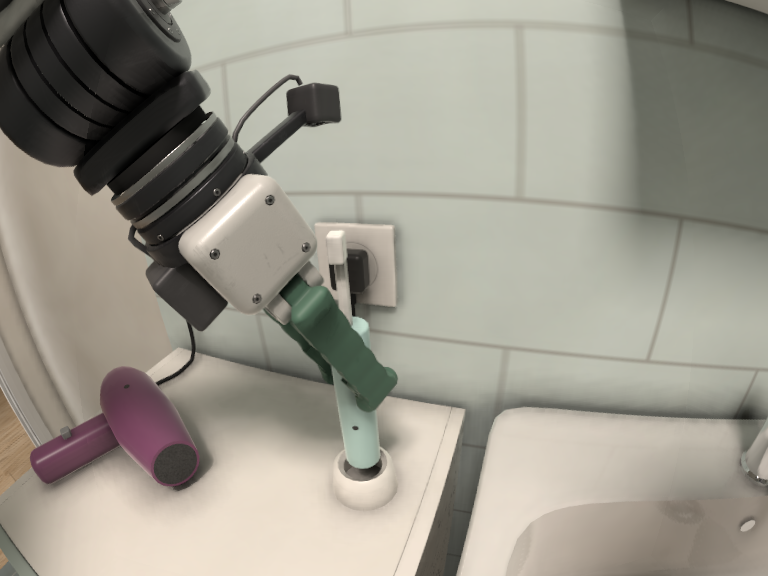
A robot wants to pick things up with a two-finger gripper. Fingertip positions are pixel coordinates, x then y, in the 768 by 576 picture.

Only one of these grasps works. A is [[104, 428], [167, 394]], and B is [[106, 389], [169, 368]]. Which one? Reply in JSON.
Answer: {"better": "A", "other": "slips"}

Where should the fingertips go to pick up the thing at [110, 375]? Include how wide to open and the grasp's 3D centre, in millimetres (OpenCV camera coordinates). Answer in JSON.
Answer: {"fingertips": [[107, 436], [176, 399]], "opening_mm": 90, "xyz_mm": [-253, 136, 345]}

